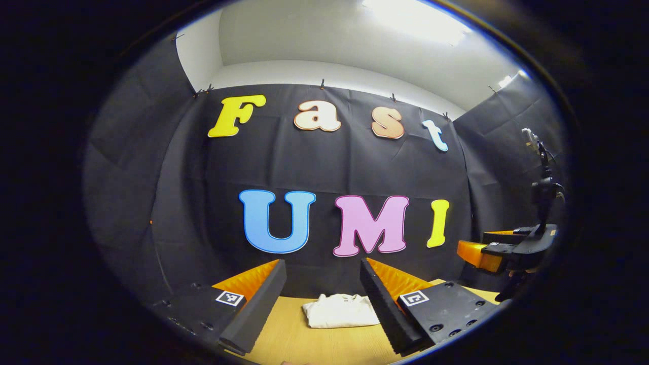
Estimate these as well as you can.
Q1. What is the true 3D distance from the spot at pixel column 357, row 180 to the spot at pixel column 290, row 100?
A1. Taking depth into account, the spot at pixel column 357, row 180 and the spot at pixel column 290, row 100 are 24.3 inches apart.

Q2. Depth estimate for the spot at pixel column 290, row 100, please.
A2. The spot at pixel column 290, row 100 lies at roughly 30.2 inches from the camera.

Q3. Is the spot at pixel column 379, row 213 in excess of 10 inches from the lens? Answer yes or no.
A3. yes

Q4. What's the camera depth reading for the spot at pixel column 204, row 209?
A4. The range from the camera to the spot at pixel column 204, row 209 is 24.5 inches.

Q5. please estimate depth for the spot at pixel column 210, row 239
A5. Relative to the camera, the spot at pixel column 210, row 239 sits at a depth of 24.0 inches.

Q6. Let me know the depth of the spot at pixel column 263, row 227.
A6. Relative to the camera, the spot at pixel column 263, row 227 sits at a depth of 25.2 inches.

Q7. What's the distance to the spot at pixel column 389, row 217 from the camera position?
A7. The estimated depth of the spot at pixel column 389, row 217 from the camera is 27.6 inches.

